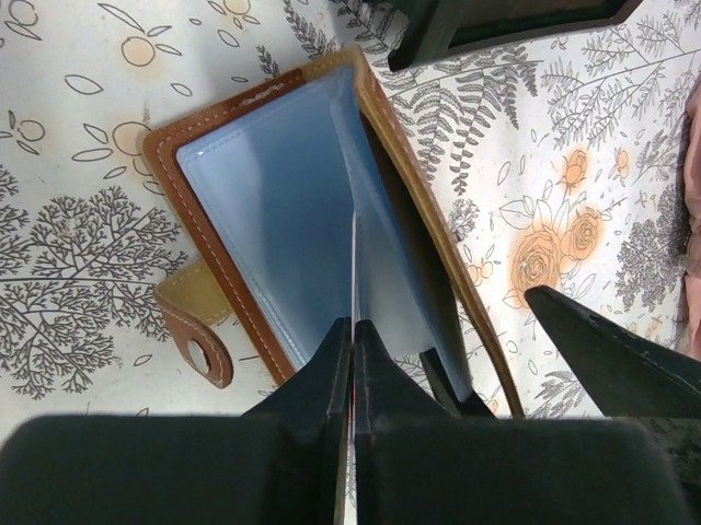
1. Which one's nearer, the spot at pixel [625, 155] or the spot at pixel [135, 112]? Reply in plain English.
Between the spot at pixel [625, 155] and the spot at pixel [135, 112], the lens is nearest to the spot at pixel [135, 112].
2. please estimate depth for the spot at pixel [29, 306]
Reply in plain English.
Along the camera's viewing axis, the spot at pixel [29, 306] is 13.1 centimeters out.
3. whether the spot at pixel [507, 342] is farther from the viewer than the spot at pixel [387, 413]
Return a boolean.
True
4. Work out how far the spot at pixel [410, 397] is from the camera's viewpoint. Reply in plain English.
In camera coordinates, the spot at pixel [410, 397] has a depth of 8.4 centimeters.
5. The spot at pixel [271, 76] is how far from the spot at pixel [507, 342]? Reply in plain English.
The distance from the spot at pixel [507, 342] to the spot at pixel [271, 76] is 17.2 centimeters.
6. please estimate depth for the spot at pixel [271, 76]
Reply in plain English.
The z-distance from the camera to the spot at pixel [271, 76] is 15.4 centimeters.
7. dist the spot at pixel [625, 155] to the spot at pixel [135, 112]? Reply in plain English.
The distance of the spot at pixel [625, 155] from the spot at pixel [135, 112] is about 25.9 centimeters.
